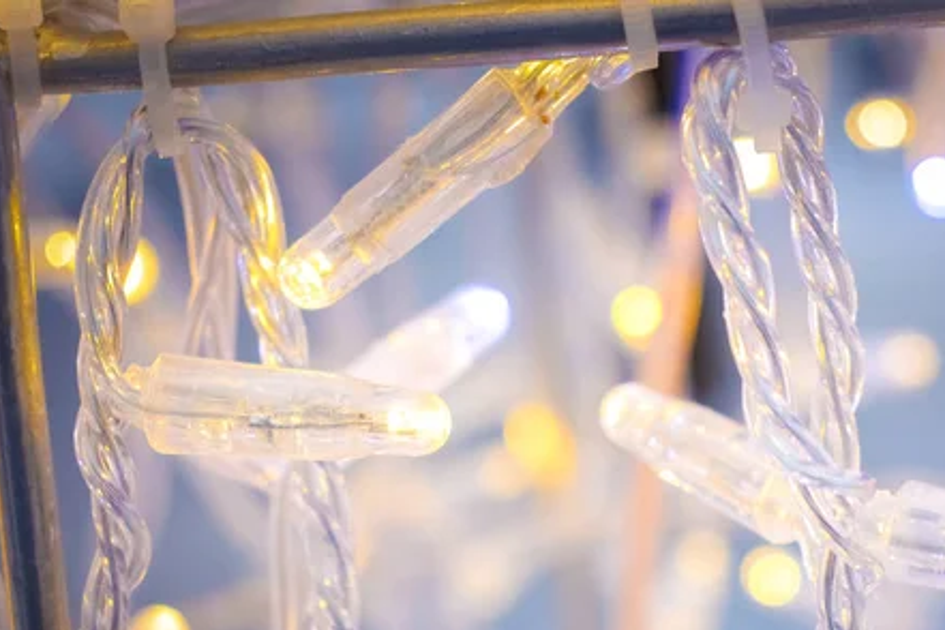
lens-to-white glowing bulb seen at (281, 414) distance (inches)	7.3
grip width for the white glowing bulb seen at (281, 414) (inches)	0.3
